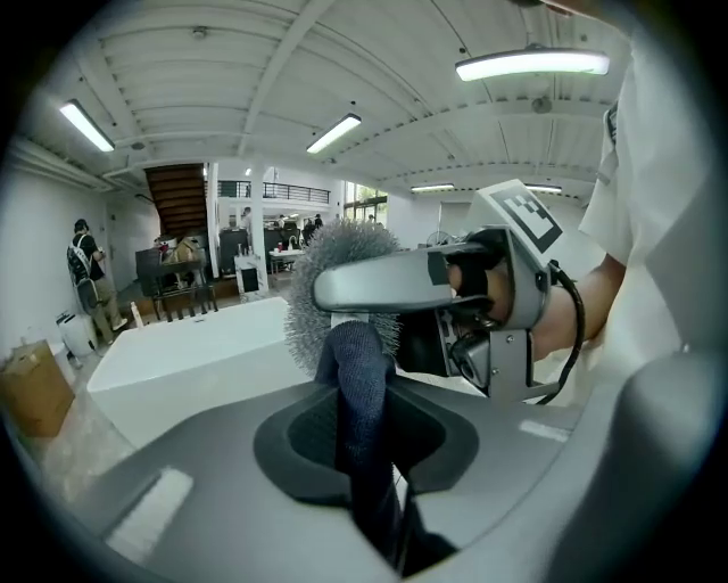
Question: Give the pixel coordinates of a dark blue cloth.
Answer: (362, 383)

